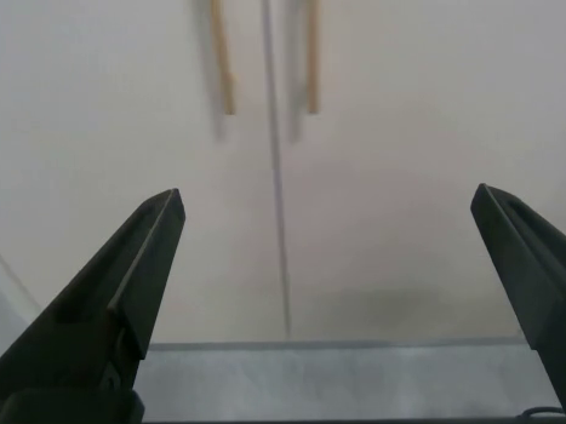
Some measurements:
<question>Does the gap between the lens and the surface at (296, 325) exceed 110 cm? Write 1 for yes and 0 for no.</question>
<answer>0</answer>
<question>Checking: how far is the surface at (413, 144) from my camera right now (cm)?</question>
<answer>I'd say 42.5 cm.</answer>
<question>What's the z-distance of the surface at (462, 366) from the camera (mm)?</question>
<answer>Maybe 769 mm.</answer>
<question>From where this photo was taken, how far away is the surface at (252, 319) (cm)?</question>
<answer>It's about 65.4 cm away.</answer>
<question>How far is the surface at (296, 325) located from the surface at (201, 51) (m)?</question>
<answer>About 0.467 m apart.</answer>
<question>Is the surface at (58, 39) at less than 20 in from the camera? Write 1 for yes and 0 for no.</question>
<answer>1</answer>
